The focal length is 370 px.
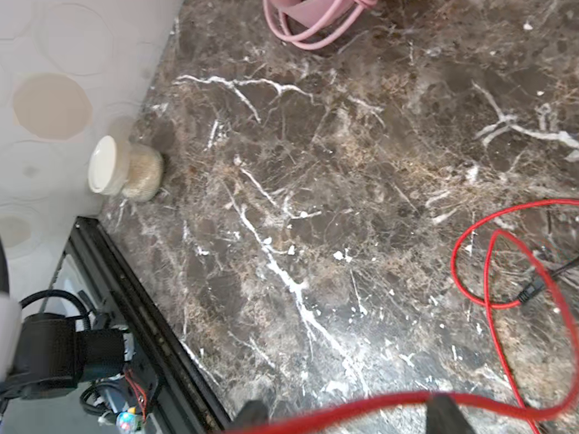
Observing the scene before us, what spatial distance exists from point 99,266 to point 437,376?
0.60 meters

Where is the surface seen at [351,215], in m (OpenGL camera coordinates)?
(0.064, 0.002, -0.367)

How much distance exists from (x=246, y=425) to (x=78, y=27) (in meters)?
0.74

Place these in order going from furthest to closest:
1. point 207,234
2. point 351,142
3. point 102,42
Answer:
point 102,42 > point 207,234 > point 351,142

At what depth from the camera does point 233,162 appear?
0.51 m

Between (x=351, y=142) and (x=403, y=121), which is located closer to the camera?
(x=403, y=121)

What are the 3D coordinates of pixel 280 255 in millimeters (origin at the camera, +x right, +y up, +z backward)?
(-7, -40, -425)

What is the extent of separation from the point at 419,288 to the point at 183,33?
1.823 feet

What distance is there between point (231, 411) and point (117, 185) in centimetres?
33.0

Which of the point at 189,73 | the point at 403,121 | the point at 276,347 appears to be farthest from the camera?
the point at 189,73

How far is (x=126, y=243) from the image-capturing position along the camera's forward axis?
0.66 meters

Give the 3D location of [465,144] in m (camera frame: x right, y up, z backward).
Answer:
(0.152, 0.059, -0.299)

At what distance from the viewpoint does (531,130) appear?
0.26 meters

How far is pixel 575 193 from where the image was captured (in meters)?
0.24

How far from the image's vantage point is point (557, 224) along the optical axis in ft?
0.80

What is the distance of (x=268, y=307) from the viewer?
42.6 centimetres

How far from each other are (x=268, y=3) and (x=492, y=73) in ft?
0.95

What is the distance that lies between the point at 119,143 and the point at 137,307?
226 millimetres

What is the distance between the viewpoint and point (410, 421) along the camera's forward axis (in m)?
0.30

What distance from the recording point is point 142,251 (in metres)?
0.62

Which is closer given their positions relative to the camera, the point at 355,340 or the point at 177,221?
the point at 355,340

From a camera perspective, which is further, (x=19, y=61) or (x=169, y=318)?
(x=19, y=61)

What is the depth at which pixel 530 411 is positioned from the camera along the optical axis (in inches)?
9.43
